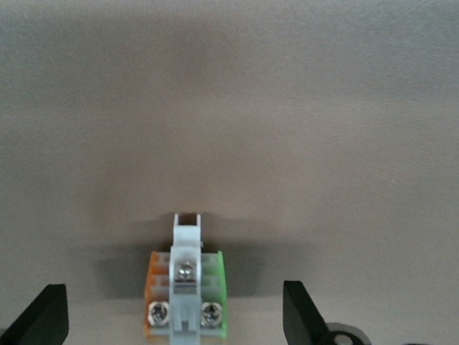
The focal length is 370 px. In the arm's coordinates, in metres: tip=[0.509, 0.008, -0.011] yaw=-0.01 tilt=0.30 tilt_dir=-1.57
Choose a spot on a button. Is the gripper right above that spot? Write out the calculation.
Button: pixel (185, 300)
Going straight down, the gripper lands at: (177, 290)
Error right in the image ≈ 0.006 m
Error up in the image ≈ 0.027 m (measured in the arm's xy plane; from this camera angle, the point appears below the landing spot)
Image right, in the arm's axes = (cos(yaw), sin(yaw)) = (cos(-0.01), sin(-0.01)) = (1.000, -0.010)
Image up, in the arm's axes = (-sin(yaw), cos(yaw)) = (0.010, 1.000)
Move = error right * image right + error up * image up = 0.006 * (1.000, -0.010) + 0.027 * (0.010, 1.000) = (0.006, 0.027) m
New position = tip + move = (0.509, 0.008) + (0.006, 0.027) = (0.515, 0.035) m
Length of the move = sqrt(0.006^2 + 0.027^2) = 0.028 m
Lined up (within 0.02 m)? 0.028 >= 0.02, so no
